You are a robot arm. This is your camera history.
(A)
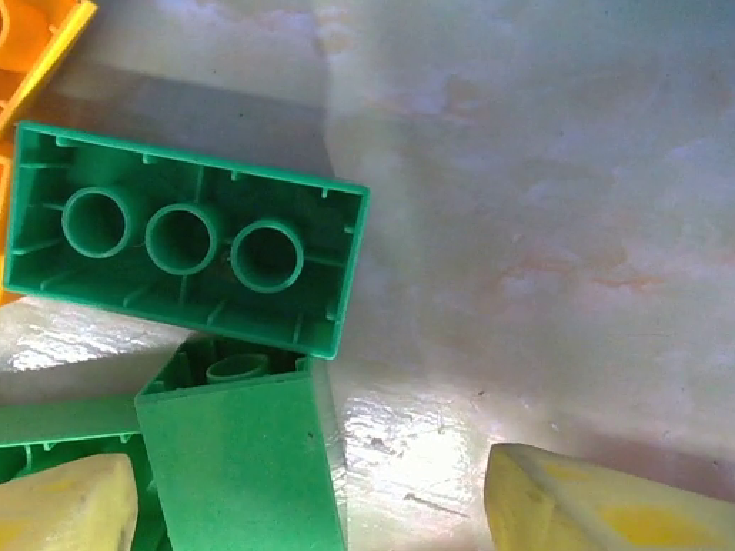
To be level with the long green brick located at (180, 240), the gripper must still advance 1.2 inches.
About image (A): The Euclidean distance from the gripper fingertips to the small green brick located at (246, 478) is 0.5 inches.
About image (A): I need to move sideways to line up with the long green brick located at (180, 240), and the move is 1.0 inches to the left.
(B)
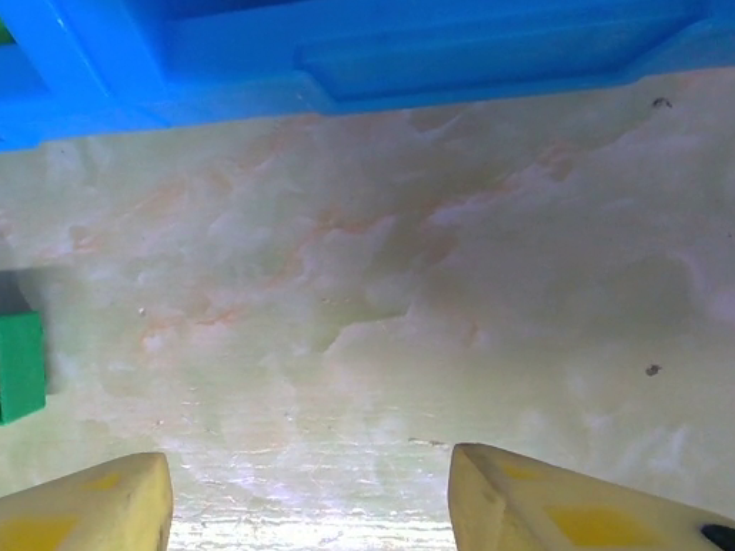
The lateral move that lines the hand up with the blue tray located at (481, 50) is 1.4 inches to the right.
